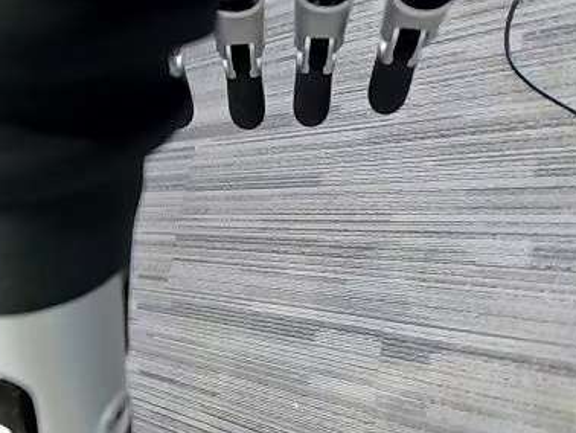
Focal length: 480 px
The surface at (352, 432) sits 65.4 centimetres from the camera.
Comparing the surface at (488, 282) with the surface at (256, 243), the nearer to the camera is the surface at (488, 282).
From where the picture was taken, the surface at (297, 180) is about 79.8 centimetres away.
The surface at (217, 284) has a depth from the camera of 82.4 centimetres.
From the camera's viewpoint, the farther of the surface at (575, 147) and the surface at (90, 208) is the surface at (575, 147).
